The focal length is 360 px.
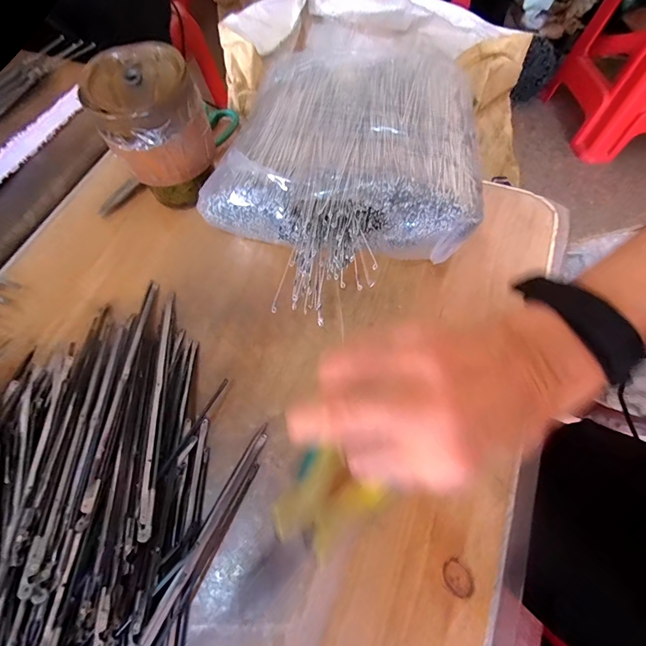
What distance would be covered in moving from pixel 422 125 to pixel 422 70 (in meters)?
0.070

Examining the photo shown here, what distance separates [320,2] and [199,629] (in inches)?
24.06

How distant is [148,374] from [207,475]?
8.8cm

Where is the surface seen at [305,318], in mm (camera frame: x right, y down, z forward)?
(-14, -4, 299)

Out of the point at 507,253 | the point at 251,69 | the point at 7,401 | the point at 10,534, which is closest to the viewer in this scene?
the point at 10,534

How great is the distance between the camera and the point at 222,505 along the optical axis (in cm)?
24.2

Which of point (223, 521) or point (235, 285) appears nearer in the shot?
point (223, 521)

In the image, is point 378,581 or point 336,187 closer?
point 378,581

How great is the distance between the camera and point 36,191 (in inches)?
14.58

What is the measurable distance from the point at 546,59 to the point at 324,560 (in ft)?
5.582

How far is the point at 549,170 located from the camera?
1190 millimetres

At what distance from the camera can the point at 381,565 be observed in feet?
0.733

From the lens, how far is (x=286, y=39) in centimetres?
43.2

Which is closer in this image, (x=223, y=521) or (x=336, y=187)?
(x=223, y=521)

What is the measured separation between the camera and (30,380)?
0.862ft

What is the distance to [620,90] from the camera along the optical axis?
104.3 centimetres

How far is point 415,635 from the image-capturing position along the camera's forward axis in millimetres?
212

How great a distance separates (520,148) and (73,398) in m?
1.470

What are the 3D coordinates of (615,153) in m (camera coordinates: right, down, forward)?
(0.983, -0.570, 1.192)

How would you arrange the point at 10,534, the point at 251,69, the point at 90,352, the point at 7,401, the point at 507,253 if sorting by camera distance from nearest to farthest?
the point at 10,534, the point at 7,401, the point at 90,352, the point at 507,253, the point at 251,69

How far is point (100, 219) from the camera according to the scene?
35.7 centimetres

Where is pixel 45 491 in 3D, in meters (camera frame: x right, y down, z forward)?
(-0.167, 0.102, 0.214)

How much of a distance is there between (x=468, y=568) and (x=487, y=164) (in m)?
0.378
